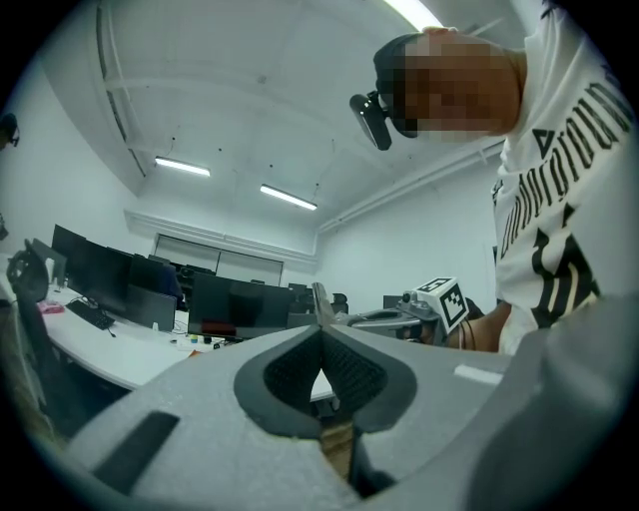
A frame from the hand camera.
viewer distance to the point at (208, 321): 0.72 m.
direct distance the point at (397, 229)–the point at (345, 154): 1.62 m.
nearer to lens (the point at (274, 353) / the point at (428, 174)): The point at (274, 353).
the point at (354, 295) vs the point at (345, 154) nearer: The point at (345, 154).
